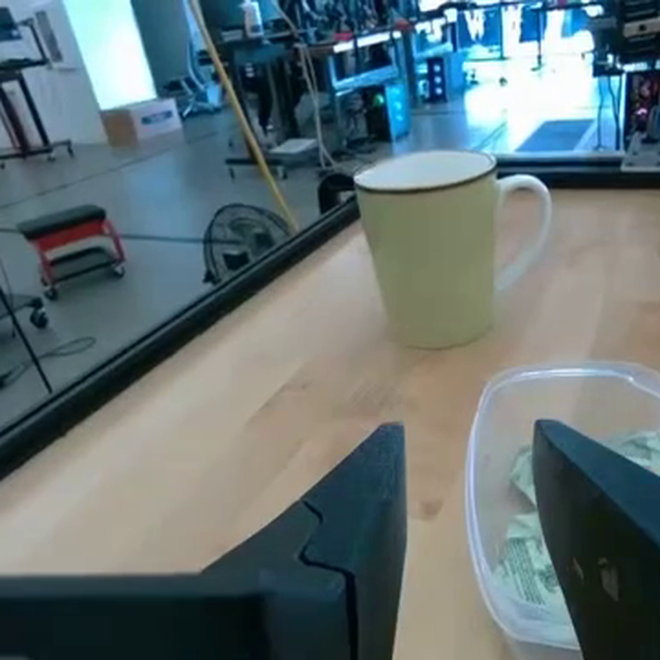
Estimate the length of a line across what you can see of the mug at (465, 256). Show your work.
Physical size ≈ 13.1 cm
Edges: (444, 151), (481, 334)
Size in the image = √((481 - 444)² + (334 - 151)²) = 187 px
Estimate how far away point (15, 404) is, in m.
2.097
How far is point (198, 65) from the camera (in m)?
5.941
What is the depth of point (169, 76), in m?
5.967
